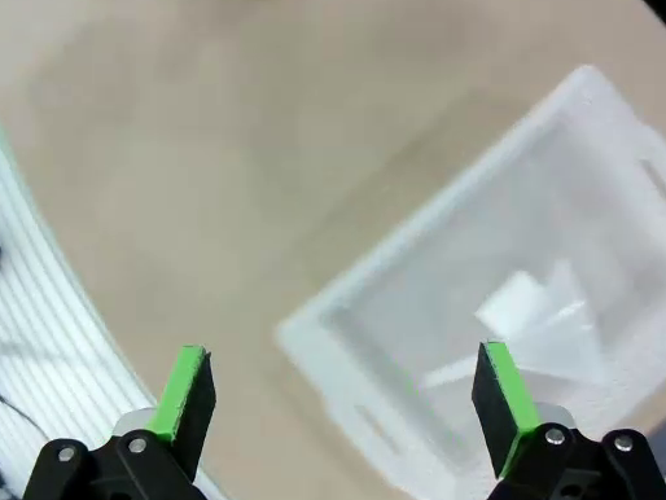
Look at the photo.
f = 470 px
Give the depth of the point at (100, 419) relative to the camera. 0.579m.
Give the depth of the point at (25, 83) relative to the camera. 0.440m.
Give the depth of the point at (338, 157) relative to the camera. 0.377m.
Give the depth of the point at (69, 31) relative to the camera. 0.427m.
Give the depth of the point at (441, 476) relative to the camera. 0.351m.
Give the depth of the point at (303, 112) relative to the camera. 0.381m.
